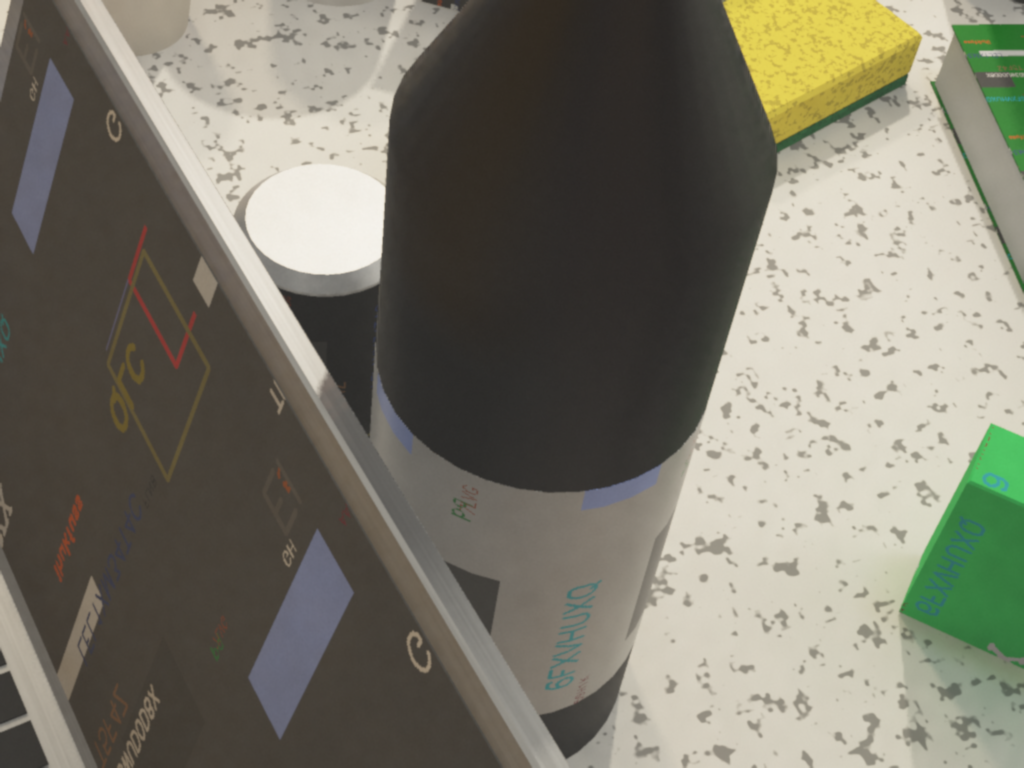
Tell me how far into the scene pixel (600, 446) sits, measured from the camera. [cm] Just the number.
39.7
Can you tell how far pixel (550, 541) is from the camera? [cm] Just the number.
42.6
Straight-line distance, pixel (600, 446) to pixel (158, 134)? [cm] Just the number.
13.7
how far is pixel (46, 420) from pixel (550, 541) in real life
[cm] Just the number.
16.7
More than 40 centimetres between the camera and pixel (1004, 67)?
Yes
